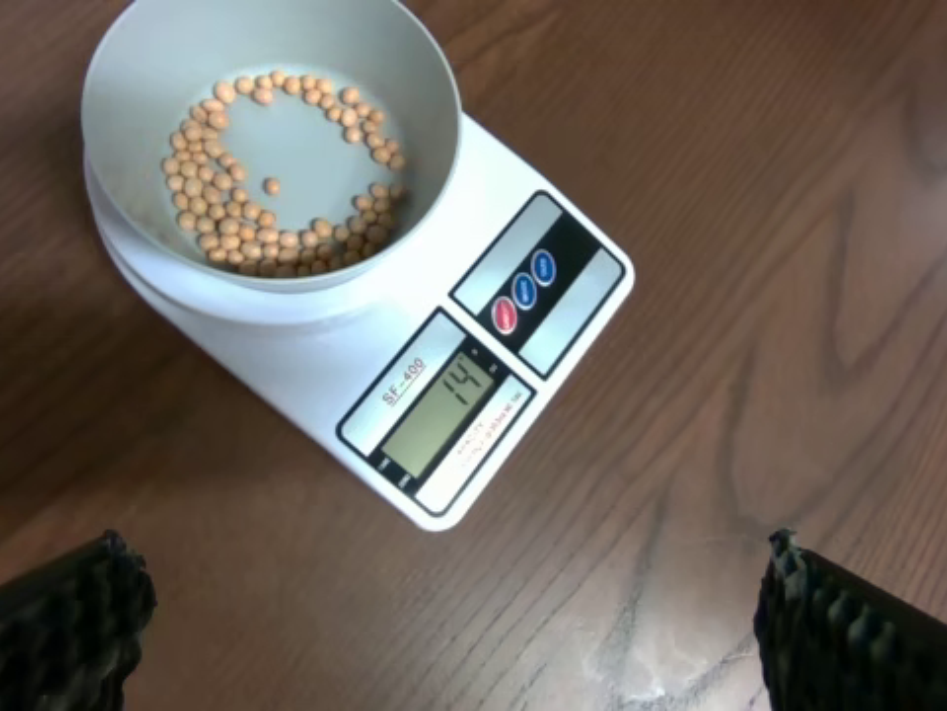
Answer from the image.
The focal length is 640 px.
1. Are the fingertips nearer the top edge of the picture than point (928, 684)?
yes
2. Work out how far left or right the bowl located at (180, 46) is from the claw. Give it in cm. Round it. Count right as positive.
-10
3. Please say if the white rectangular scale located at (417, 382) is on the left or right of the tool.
left
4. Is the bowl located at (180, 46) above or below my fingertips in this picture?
above
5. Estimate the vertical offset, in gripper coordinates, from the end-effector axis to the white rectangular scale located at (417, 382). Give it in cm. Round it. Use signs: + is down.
5
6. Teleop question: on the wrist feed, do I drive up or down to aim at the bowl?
up
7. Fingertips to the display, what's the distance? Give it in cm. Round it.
17
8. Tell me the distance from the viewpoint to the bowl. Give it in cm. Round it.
23
